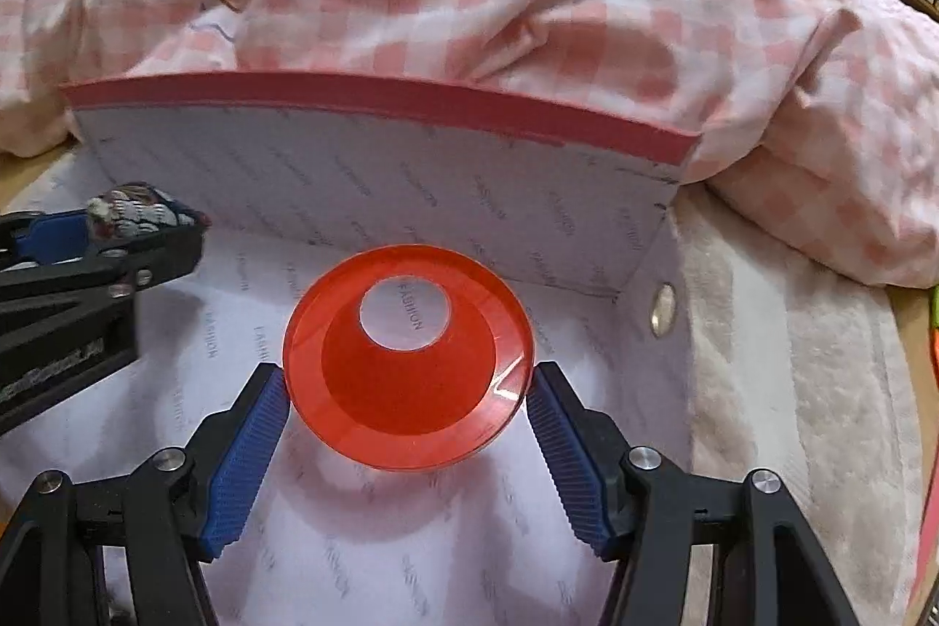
### From the camera's perspective, is 'to the left of the orange cone at (409, 383)' a wrong description of where the beanbag at (132, 209) is?
no

### If the image is read out row by row starting from the top, is the beanbag at (132, 209) reached after the orange cone at (409, 383)?
no

### If the wrist camera were rolled a half turn about its viewing axis before the shot, which side of the orange cone at (409, 383) would the beanbag at (132, 209) appear on, left or right?
right

